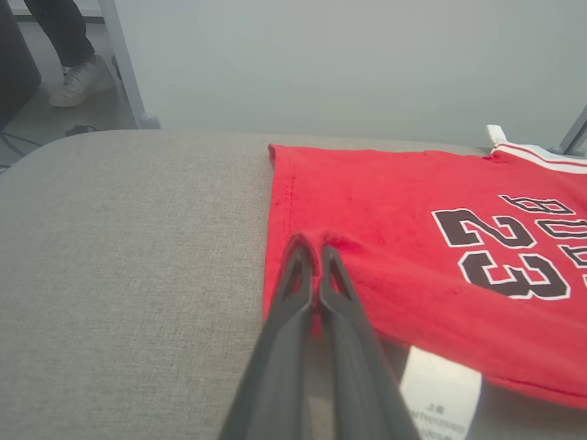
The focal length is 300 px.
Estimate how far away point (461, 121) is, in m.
0.643
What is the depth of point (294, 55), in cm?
54.3
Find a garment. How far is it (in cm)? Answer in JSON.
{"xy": [529, 266], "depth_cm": 22.4}
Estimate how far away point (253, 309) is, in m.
0.189
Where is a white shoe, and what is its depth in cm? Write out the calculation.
Location: (88, 80)
Edges: (49, 98), (107, 69)
Size in the image = √((107 − 49)² + (98 − 69)²) = 65 px
Real size ≈ 25.3 cm
Distance = focal length × real size ÷ size in the image = 300 × 25.3 ÷ 65 = 116.8 cm
